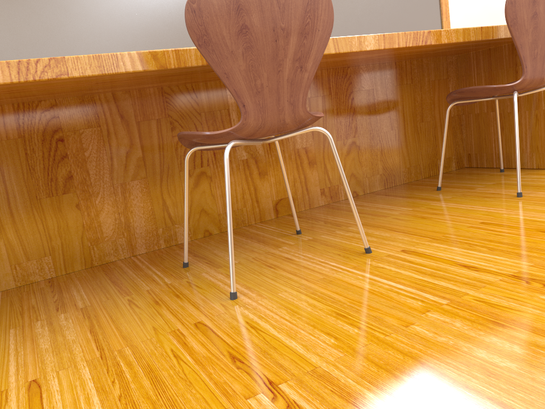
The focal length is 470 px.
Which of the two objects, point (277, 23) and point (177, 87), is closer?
point (277, 23)

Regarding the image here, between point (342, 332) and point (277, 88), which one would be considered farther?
point (277, 88)

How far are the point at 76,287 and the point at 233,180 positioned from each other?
686mm

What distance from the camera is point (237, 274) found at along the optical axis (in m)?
1.28

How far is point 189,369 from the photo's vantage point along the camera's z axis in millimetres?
811

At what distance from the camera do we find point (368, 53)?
5.17 feet

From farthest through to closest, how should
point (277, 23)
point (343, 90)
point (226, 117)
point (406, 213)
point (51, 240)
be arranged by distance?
point (343, 90) > point (226, 117) > point (406, 213) > point (51, 240) > point (277, 23)

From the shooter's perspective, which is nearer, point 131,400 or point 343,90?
point 131,400

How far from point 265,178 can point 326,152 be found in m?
0.31

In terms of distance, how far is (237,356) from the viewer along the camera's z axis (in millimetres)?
831

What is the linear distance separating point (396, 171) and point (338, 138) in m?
0.36

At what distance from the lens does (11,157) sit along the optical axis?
1444 millimetres

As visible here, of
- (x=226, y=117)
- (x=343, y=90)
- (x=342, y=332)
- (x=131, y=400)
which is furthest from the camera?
(x=343, y=90)

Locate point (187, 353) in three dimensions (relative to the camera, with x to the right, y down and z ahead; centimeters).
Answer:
(-16, 27, 87)

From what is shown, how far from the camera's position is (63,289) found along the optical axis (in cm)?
139

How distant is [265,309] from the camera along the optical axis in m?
1.01

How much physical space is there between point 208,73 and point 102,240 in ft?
2.18

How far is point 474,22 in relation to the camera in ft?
9.96

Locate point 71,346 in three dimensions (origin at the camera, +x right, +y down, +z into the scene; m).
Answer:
(-0.42, 0.29, 0.98)

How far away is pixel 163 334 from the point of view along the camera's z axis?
0.97m

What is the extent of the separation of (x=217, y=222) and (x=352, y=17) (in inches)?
42.2

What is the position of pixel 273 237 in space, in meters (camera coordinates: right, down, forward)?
(0.00, 0.11, 1.61)

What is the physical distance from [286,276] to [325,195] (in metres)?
0.86
